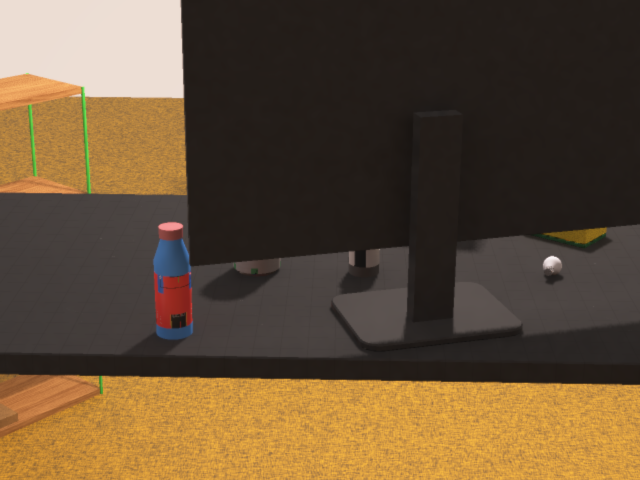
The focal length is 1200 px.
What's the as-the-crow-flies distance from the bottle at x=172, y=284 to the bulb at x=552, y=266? 1.8 feet
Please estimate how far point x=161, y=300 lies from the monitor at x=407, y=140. 1.2 feet
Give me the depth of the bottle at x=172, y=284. 4.9 feet
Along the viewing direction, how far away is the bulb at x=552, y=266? 5.6 feet
